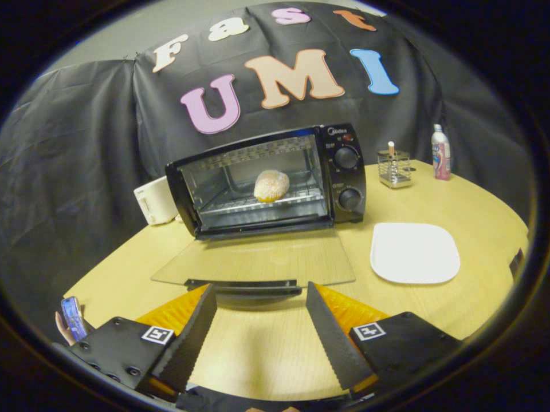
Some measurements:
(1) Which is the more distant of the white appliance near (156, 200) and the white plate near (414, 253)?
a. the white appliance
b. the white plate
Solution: a
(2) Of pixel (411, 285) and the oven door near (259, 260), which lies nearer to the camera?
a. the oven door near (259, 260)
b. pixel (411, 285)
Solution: b
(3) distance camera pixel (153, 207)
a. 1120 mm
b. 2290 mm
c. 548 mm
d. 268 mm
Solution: c
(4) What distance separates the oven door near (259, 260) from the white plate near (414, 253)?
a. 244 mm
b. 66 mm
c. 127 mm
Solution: a
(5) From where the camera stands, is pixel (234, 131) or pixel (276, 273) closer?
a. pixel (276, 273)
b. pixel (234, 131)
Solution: a
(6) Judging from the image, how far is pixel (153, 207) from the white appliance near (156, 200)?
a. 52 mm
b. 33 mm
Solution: b
